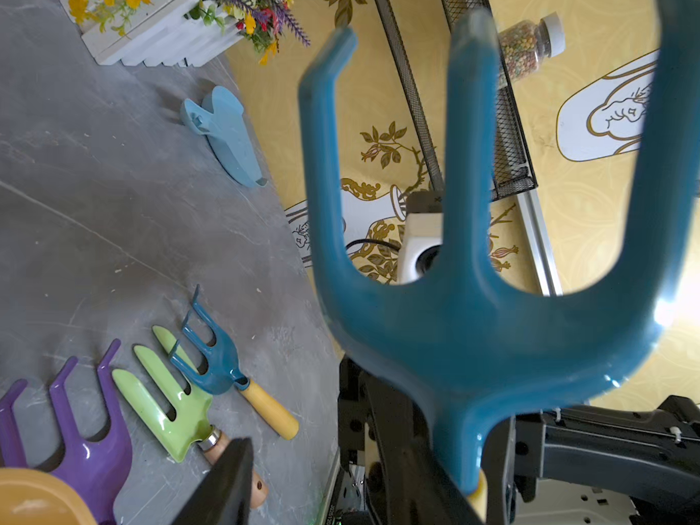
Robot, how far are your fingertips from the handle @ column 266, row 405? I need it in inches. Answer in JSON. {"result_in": 12.6}
